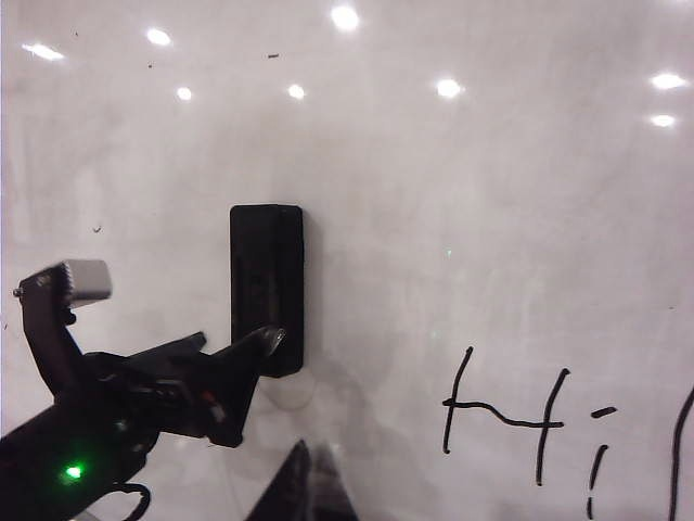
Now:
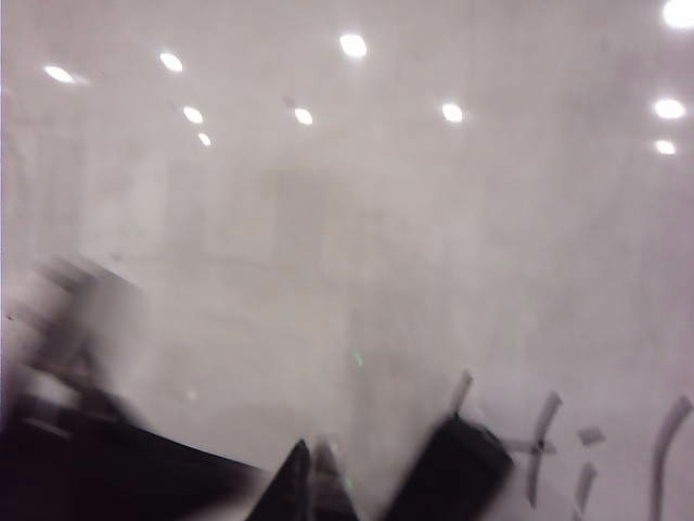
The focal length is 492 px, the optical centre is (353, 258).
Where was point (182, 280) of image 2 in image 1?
[166, 253]
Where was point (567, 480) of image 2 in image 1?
[576, 456]
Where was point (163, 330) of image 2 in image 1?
[147, 307]
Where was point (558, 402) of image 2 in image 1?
[566, 373]
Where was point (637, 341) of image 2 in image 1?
[654, 304]
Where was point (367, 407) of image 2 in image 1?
[361, 383]
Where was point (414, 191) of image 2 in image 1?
[410, 149]
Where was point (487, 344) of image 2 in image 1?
[489, 312]
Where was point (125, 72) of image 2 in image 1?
[103, 33]
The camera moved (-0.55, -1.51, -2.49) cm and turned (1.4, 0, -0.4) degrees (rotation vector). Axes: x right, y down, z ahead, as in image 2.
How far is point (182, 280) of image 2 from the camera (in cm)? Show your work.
In image 1: (166, 253)
Lens distortion: small
Without the rotation = (166, 253) rotated by (-1.4, 0, 0.4) degrees = (166, 264)
Disparity in x = 166 - 182 = -16 px
Pixels from centre = 166 - 353 = -187 px
Depth = (focal length · move right - pixels from centre · move ahead) / disparity = (492 · (-0.55) - (-187) · (-2.49)) / (-16) = (-270.6 - 465.63) / (-16) = -736.23 / (-16) = 46.0 cm
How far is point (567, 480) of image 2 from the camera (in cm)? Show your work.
In image 1: (576, 456)
Lens distortion: small
Without the rotation = (576, 456) rotated by (-1.4, 0, 0.4) degrees = (577, 472)
Disparity in x = 577 - 567 = 10 px
Pixels from centre = 577 - 353 = 224 px
Depth = (focal length · move right - pixels from centre · move ahead) / disparity = (492 · (-0.55) - 224 · (-2.49)) / 10 = (-270.6 - (-557.76)) / 10 = 287.16 / 10 = 28.7 cm
